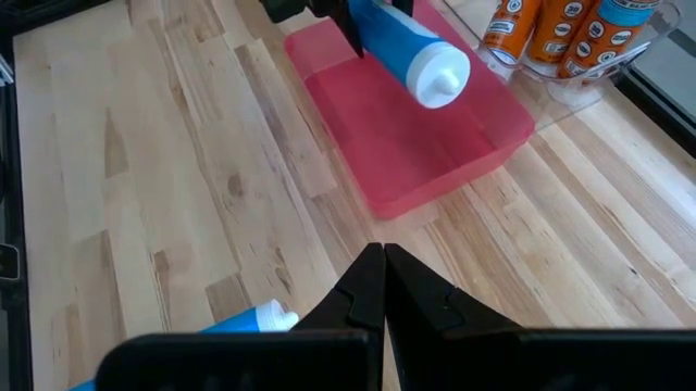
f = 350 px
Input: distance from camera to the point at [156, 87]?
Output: 50.1 cm.
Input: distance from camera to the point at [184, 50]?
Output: 52.8 cm.
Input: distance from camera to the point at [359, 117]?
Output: 45.0 cm.
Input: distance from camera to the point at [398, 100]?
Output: 45.7 cm.
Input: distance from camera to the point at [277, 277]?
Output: 37.3 cm.
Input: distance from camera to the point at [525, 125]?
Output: 35.6 cm.
